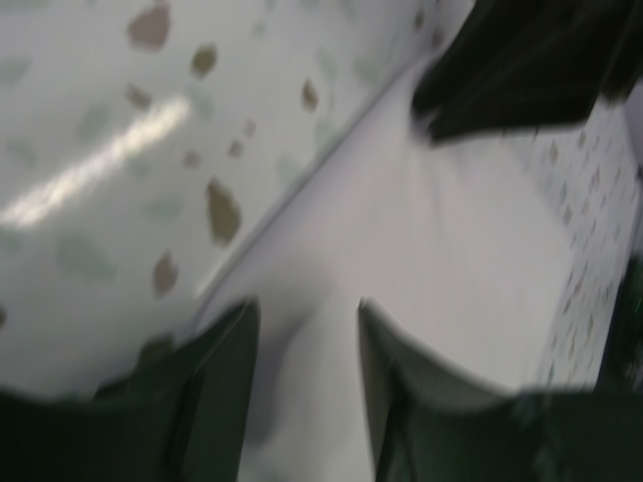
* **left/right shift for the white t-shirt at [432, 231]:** right by 75 millimetres
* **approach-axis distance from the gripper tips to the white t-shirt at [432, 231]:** 90 millimetres
